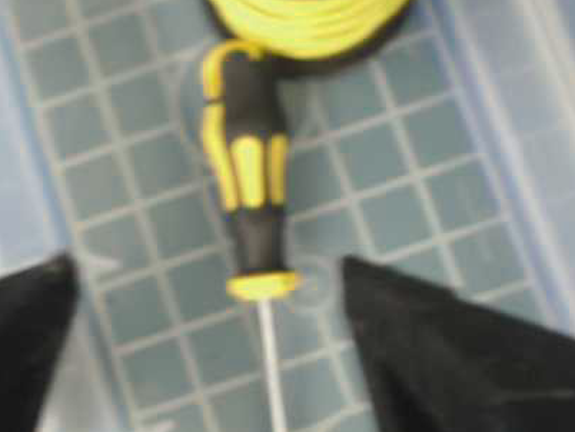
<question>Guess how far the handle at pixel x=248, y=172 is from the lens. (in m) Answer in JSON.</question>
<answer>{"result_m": 0.309}</answer>
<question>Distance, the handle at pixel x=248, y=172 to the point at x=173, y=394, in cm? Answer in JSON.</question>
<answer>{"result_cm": 8.8}</answer>
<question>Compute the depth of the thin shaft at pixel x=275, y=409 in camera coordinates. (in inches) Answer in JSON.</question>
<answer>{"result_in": 12.9}</answer>
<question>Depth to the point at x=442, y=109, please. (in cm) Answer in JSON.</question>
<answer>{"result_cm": 33.3}</answer>
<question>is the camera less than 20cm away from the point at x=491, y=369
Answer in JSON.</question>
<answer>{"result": true}</answer>
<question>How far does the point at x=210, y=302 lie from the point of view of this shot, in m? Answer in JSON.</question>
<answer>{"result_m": 0.335}</answer>
